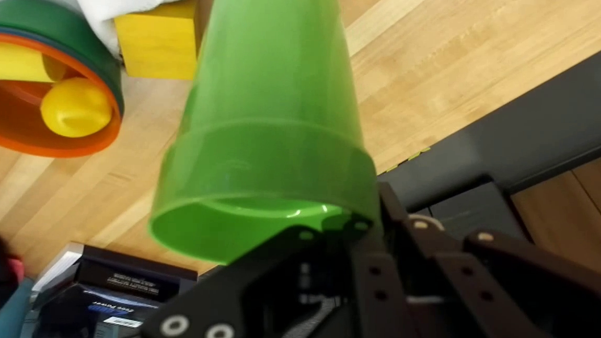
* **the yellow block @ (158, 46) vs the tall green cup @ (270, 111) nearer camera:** the tall green cup
